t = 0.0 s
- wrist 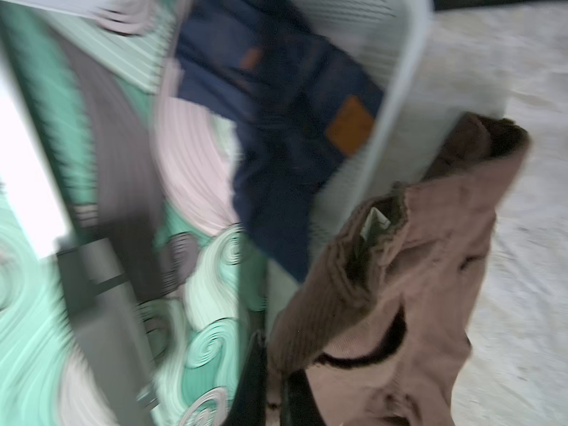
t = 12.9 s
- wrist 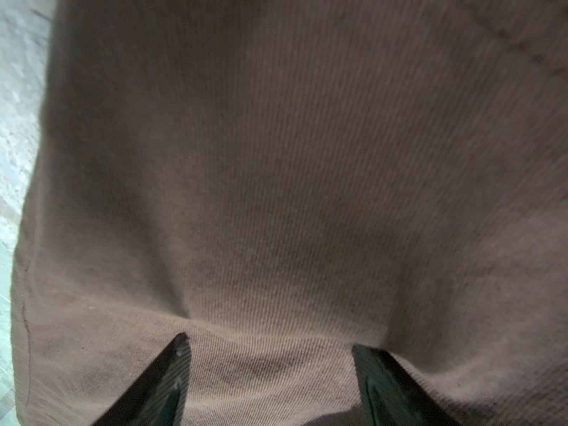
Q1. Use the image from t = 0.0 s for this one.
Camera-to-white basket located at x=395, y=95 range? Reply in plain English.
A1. Roughly 22.1cm from the viewpoint.

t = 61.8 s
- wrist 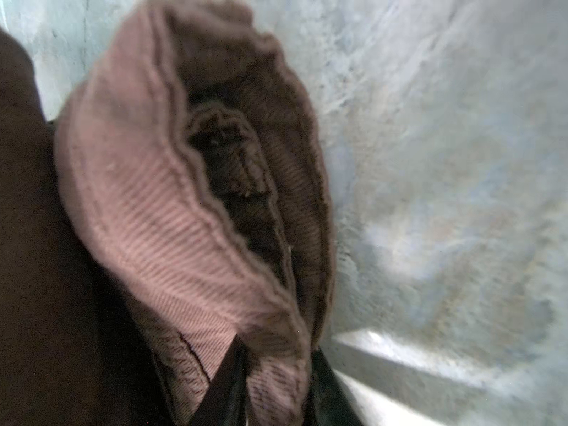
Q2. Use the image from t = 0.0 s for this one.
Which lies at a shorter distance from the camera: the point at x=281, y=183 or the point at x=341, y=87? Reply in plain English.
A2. The point at x=341, y=87 is closer to the camera.

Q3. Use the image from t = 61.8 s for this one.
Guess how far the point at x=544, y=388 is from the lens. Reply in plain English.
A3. 5.8cm, roughly.

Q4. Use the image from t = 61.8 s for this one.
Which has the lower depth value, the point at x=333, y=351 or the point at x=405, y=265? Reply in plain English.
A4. It looks like the point at x=405, y=265 is nearer.

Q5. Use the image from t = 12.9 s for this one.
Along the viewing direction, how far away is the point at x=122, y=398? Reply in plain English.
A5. Depth: 6.2cm.

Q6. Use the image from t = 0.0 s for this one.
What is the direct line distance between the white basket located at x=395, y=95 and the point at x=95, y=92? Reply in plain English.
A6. Roughly 34.1cm in a straight line.

